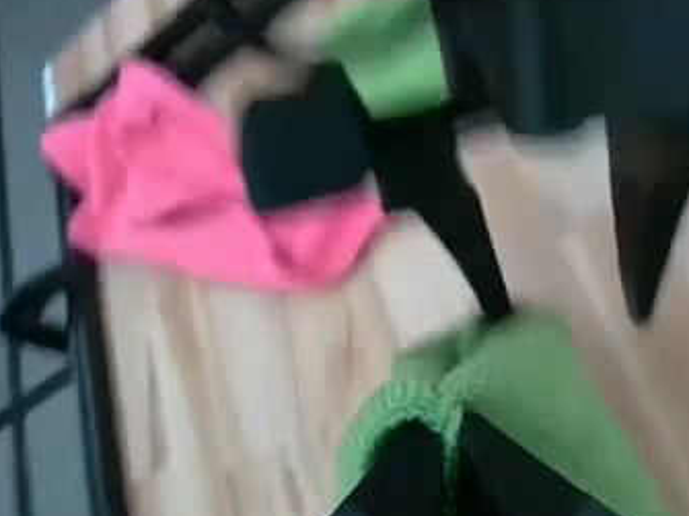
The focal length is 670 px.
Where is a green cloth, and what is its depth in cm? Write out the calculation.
Pixel: (400, 89)
Edge pixels: (344, 68), (437, 41)
Size in pixels = √((437 - 344)² + (68 - 41)²) = 97 px
Real size ≈ 2.8 cm
Distance from the camera = focal length × real size / size in pixels = 670 × 2.8 / 97 = 19.3 cm
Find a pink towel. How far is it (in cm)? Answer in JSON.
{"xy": [142, 155], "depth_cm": 55.3}
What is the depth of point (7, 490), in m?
2.02
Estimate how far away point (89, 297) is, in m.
0.56
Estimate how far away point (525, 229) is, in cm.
37.6
